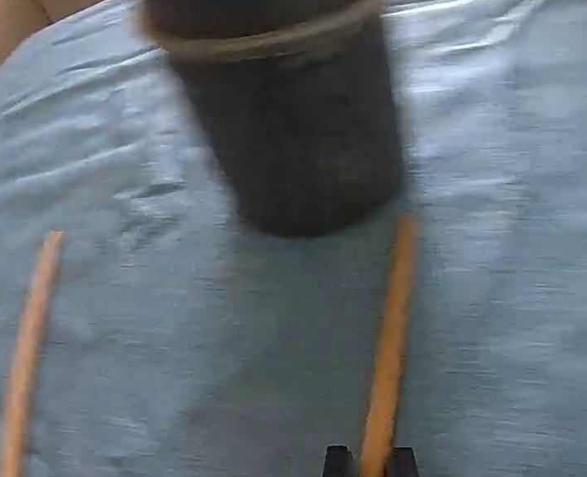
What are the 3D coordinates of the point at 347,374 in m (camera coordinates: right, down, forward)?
(0.015, 0.038, 0.139)

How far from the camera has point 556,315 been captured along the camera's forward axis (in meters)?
0.13

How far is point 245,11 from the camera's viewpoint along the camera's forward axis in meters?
0.11

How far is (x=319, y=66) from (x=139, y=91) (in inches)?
7.98

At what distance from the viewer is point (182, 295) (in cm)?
17.7

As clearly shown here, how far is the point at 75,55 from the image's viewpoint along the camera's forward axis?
0.40m

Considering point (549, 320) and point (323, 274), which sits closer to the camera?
point (549, 320)

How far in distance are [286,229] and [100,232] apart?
9.2cm

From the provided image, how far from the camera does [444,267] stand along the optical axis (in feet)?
0.51

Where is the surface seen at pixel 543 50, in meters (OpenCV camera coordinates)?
(0.121, -0.101, 0.223)

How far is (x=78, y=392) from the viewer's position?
16.3 centimetres

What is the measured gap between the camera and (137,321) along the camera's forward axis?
17.5 centimetres

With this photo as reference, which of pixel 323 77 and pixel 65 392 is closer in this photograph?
pixel 323 77

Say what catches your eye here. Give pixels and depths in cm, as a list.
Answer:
- wooden chopstick [390,339]: 14.1 cm

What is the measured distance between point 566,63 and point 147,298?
216mm

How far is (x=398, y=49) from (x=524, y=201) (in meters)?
0.12

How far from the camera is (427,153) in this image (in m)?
0.19

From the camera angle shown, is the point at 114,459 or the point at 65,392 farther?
the point at 65,392
